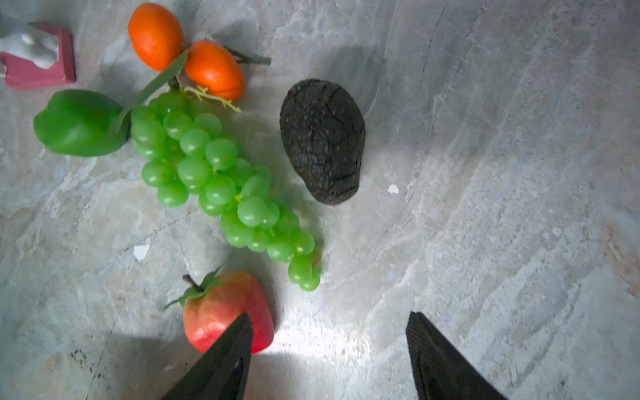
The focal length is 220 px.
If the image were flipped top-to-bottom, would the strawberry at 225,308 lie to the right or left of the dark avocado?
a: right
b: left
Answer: b
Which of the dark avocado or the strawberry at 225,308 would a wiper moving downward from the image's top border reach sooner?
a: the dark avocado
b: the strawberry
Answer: a
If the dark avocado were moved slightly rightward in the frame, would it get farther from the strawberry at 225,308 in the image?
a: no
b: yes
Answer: b
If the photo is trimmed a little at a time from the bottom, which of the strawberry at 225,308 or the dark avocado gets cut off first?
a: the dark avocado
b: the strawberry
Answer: b
